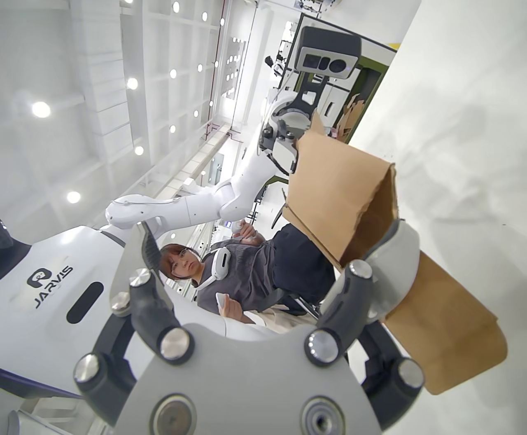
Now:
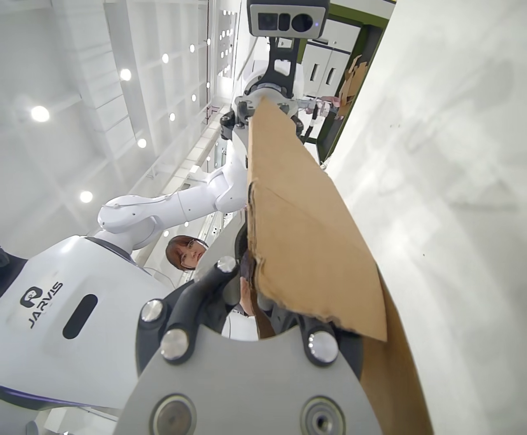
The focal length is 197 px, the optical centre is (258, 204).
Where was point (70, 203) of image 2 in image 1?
[56, 202]
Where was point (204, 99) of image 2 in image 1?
[205, 116]
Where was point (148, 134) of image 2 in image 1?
[146, 142]
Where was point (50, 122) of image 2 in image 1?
[49, 119]
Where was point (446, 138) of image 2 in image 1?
[432, 166]
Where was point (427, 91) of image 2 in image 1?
[418, 128]
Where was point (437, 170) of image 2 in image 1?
[424, 191]
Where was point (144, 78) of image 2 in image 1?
[150, 89]
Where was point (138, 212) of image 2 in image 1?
[146, 211]
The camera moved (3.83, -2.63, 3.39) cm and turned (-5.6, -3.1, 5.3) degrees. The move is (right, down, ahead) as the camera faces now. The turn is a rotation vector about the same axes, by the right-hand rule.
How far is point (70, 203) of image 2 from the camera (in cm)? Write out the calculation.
Same point in image 1: (56, 202)
Lens distortion: too large to triangulate
Depth by eye ~ 349.9 cm
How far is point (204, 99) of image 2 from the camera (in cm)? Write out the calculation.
Same point in image 1: (205, 116)
Lens distortion: small
Without the rotation = (205, 116) rotated by (5.6, 3.1, -5.3) degrees = (205, 98)
Parallax in x = 205 - 204 = 1 px, too small to triangulate
Depth by eye ~ 633.1 cm
